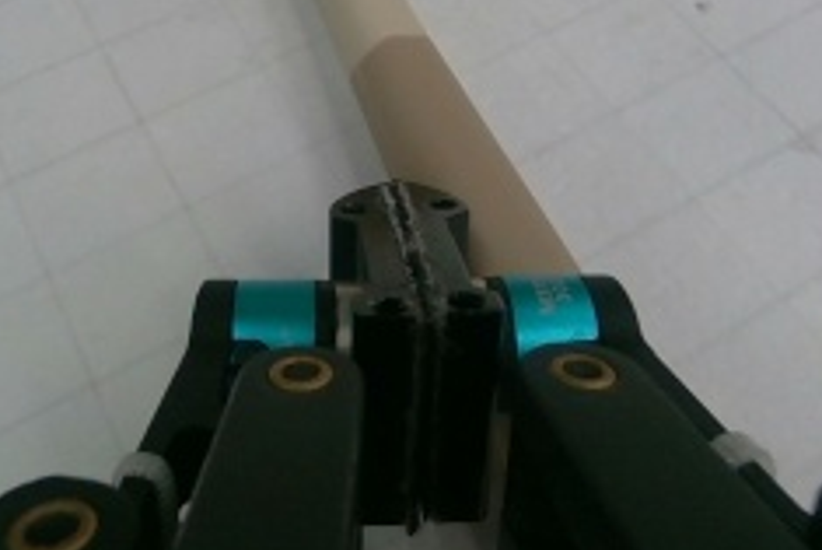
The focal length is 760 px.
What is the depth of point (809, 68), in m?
0.13
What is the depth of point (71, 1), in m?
0.14
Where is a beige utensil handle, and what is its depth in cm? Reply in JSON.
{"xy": [442, 148], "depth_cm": 10.4}
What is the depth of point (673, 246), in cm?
11.6
